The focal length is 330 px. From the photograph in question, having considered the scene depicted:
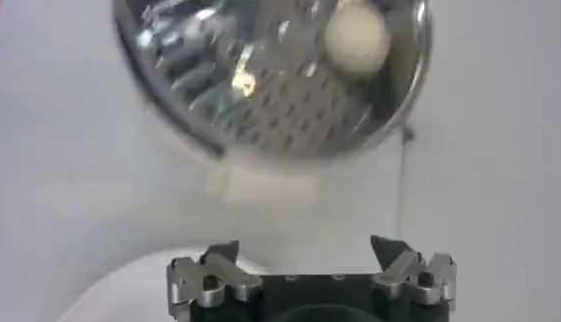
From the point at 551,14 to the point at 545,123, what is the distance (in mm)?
220

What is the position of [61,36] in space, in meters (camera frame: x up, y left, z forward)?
(0.153, 0.268, 0.414)

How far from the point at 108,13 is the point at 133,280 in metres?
0.336

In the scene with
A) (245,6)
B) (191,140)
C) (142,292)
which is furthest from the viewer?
(142,292)

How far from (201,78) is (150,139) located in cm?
15.7

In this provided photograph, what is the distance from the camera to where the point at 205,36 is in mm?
318

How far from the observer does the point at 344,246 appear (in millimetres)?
507

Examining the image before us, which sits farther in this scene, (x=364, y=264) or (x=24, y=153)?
(x=364, y=264)

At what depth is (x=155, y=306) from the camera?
0.399 m

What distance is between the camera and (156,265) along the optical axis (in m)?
0.395

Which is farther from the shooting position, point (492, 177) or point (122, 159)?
point (492, 177)

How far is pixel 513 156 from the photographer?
1.849 feet

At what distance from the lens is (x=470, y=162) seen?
54.0 centimetres

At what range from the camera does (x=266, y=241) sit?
46.4cm

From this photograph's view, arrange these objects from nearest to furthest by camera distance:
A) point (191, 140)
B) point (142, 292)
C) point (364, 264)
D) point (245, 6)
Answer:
point (191, 140) < point (245, 6) < point (142, 292) < point (364, 264)

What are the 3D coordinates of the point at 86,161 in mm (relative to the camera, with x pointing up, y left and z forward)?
(0, 233, 402)

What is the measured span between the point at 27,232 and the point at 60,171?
74 millimetres

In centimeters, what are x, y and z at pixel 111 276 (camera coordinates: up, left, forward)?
(-13.3, 19.4, 37.8)

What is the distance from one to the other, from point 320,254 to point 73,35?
0.440 meters

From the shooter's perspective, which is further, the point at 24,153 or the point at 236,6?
the point at 24,153

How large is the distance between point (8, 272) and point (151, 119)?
0.228 metres

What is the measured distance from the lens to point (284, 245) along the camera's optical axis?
47.3 centimetres

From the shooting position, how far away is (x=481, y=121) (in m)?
0.555
